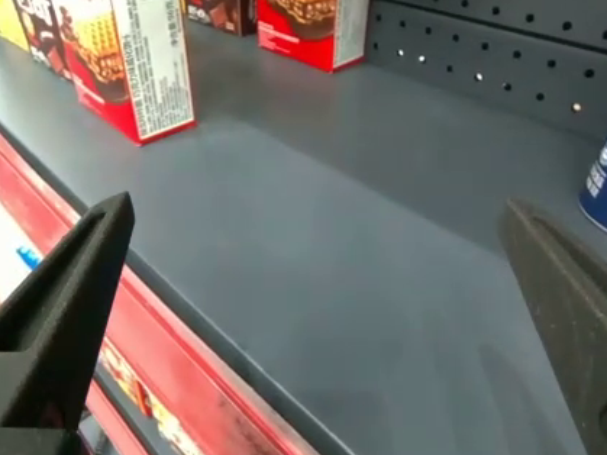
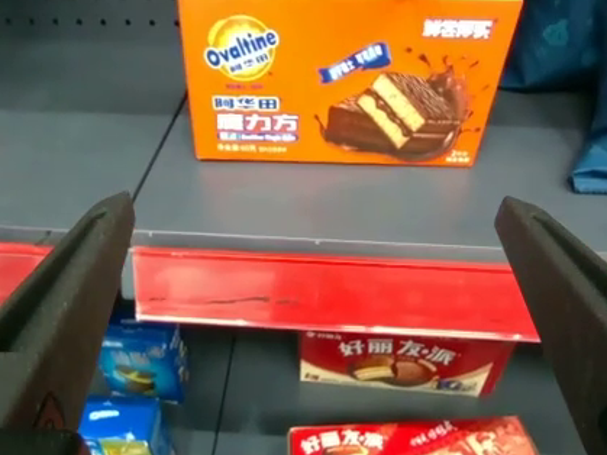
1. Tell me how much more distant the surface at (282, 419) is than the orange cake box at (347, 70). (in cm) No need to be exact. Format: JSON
{"estimate_cm": 31}
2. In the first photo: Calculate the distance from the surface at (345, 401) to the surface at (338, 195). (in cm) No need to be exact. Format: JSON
{"estimate_cm": 14}
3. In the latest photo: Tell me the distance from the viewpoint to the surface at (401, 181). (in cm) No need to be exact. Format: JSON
{"estimate_cm": 30}
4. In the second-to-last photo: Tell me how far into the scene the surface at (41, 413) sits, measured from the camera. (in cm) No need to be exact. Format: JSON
{"estimate_cm": 7}
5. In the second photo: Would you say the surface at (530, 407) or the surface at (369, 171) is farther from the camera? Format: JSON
{"estimate": "surface at (530, 407)"}
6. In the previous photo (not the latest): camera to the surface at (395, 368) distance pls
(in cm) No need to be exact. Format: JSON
{"estimate_cm": 22}
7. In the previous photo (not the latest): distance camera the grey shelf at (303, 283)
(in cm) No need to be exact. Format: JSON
{"estimate_cm": 25}
